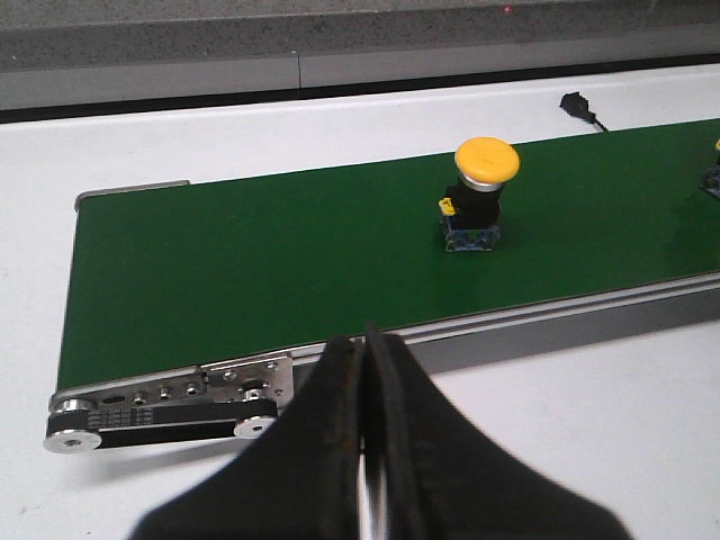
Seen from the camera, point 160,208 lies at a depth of 39.0 centimeters.
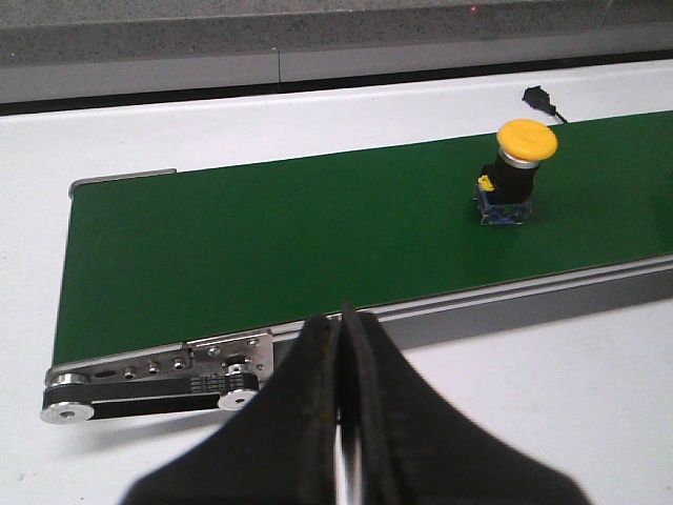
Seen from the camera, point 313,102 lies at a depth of 58.0 centimeters.
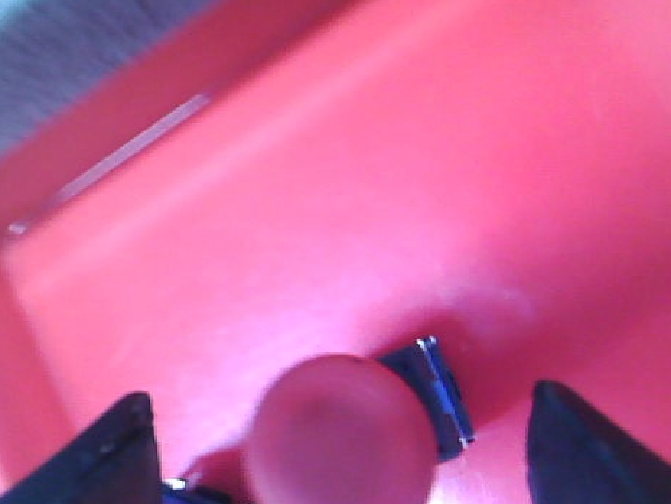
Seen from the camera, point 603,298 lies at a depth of 19.6 centimeters.
